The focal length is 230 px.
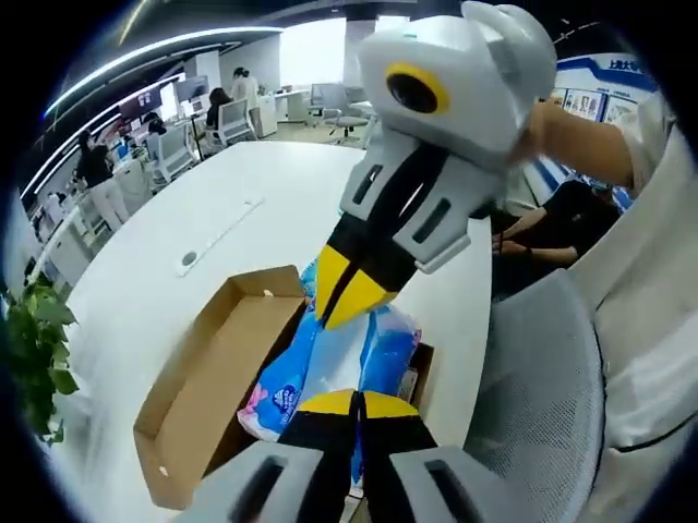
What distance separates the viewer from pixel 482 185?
0.09 meters

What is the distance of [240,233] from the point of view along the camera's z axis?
17.75 inches

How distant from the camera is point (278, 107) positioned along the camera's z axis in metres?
3.24

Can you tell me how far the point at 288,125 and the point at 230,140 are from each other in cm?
200.0

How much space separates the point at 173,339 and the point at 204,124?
3.33 meters

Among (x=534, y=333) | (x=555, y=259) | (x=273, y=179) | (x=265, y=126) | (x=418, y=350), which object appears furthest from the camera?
(x=265, y=126)

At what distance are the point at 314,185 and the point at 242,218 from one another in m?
0.21

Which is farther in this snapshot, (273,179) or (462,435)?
(273,179)

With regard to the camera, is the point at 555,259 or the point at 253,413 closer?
the point at 253,413

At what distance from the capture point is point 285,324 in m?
0.23

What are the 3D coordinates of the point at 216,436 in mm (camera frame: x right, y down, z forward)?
(-139, 147, 154)

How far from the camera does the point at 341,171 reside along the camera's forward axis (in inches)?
25.18

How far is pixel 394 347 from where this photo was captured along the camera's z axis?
139mm

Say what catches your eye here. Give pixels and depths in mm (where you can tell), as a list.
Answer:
- grey mesh chair [540, 393]
- lid [193, 397]: 211 mm
- shoe box [207, 380]: 222 mm
- soft packs [286, 377]: 132 mm

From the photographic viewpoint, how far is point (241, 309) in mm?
308

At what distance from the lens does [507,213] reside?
925mm

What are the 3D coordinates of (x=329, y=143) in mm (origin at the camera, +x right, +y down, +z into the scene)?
(-420, -1971, 2747)

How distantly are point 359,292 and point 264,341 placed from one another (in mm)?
155
